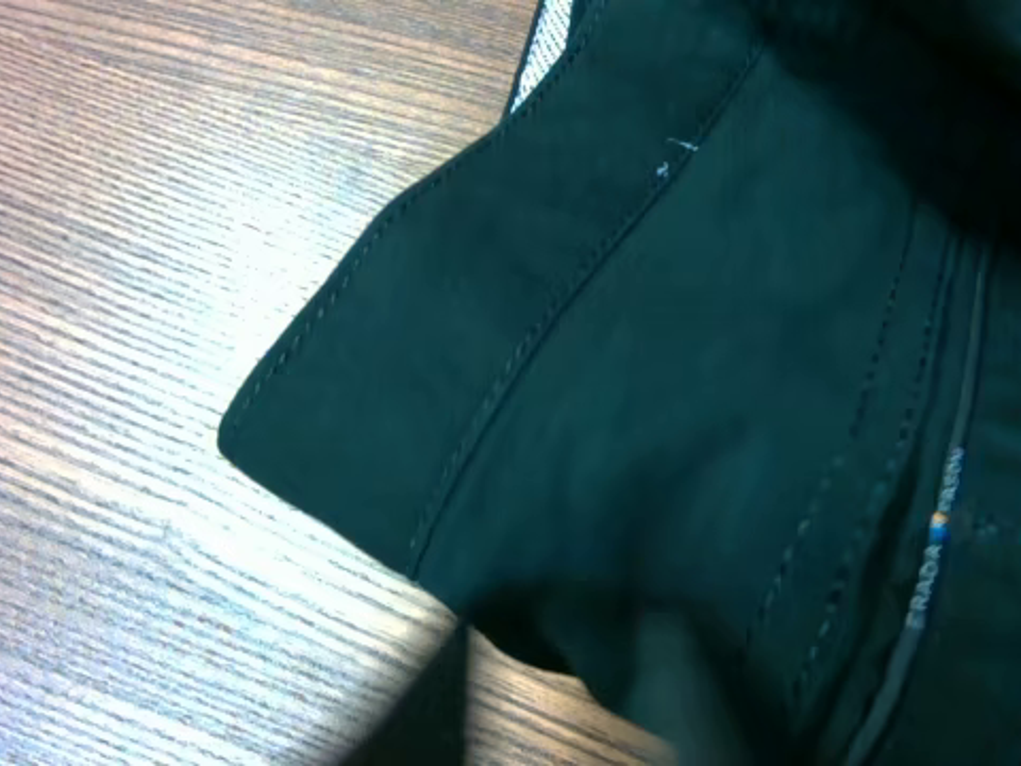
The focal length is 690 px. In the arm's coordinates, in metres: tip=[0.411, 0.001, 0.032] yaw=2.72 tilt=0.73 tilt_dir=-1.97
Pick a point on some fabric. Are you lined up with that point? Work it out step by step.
Fabric: pixel (758, 384)
Spot straight below the gripper: (575, 615)
Gap right in the picture: about 0.037 m
Gap up in the picture: about 0.046 m
Picture right, in the arm's axes = (cos(yaw), sin(yaw)) = (cos(2.72), sin(2.72)) = (-0.912, 0.409)
Picture up, in the arm's axes = (-sin(yaw), cos(yaw)) = (-0.409, -0.912)
Move = gap right * picture right + gap up * picture up = 0.037 * (-0.912, 0.409) + 0.046 * (-0.409, -0.912) = (-0.053, -0.027) m
Target = tip + move = (0.411, 0.001) + (-0.053, -0.027) = (0.358, -0.026) m
Length of the move = sqrt((-0.053)^2 + (-0.027)^2) = 0.059 m
Lined up (within 0.02 m)? 0.059 >= 0.02, so no
